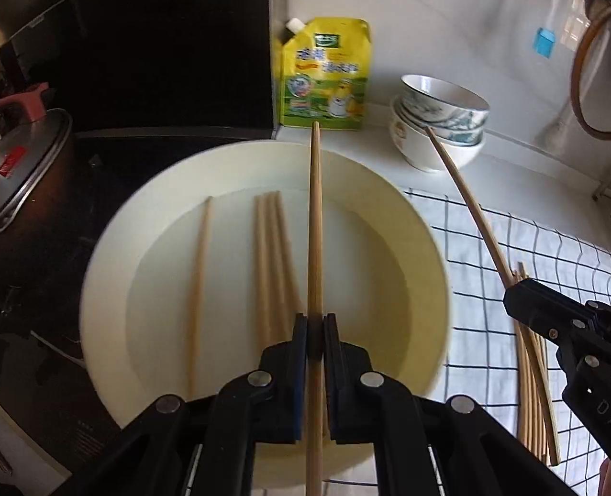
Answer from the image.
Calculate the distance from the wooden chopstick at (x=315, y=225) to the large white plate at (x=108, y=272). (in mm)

About 194 mm.

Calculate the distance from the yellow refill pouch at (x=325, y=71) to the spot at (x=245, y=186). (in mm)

About 218 mm.

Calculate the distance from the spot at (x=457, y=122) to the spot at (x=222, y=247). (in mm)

About 289 mm.

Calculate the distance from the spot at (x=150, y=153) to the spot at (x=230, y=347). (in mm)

About 346 mm.

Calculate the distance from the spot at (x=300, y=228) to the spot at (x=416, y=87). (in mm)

About 249 mm.

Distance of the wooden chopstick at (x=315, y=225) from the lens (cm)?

About 14.8 cm.

